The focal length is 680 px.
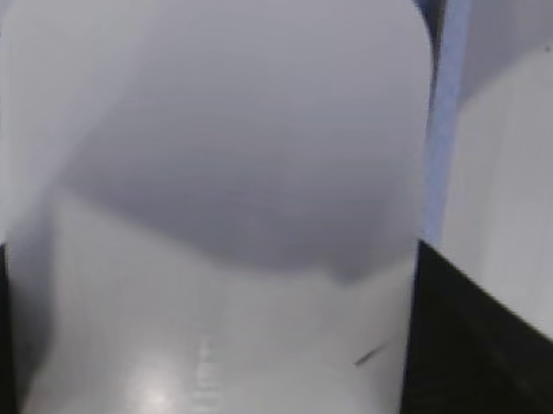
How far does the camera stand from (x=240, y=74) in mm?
95

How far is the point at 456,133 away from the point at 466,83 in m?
0.010

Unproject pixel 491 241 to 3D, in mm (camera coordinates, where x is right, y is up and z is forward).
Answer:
(45, -7, 151)

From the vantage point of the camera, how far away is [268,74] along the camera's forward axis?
96 mm

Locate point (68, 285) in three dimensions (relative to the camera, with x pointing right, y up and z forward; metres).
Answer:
(-0.031, -0.012, 0.102)

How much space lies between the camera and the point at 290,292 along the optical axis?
0.346 ft

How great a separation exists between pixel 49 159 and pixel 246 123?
0.095 feet

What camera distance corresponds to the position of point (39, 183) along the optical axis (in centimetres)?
9.7

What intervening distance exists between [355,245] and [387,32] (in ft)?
0.104

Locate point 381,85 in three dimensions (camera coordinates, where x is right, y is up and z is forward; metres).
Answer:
(0.015, 0.018, 0.098)

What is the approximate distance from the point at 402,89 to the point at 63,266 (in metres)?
0.056

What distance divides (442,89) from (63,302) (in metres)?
0.079

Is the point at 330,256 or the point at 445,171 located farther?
the point at 445,171

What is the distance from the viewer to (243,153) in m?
0.098

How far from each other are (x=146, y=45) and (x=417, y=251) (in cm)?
5.3

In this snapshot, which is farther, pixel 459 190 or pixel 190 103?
pixel 459 190

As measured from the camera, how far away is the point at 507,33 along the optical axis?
132 mm

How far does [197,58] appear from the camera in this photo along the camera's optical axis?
3.71 inches

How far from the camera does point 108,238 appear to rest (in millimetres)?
100

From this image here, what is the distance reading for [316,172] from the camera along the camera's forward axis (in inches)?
3.95

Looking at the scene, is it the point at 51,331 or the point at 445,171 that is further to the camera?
the point at 445,171
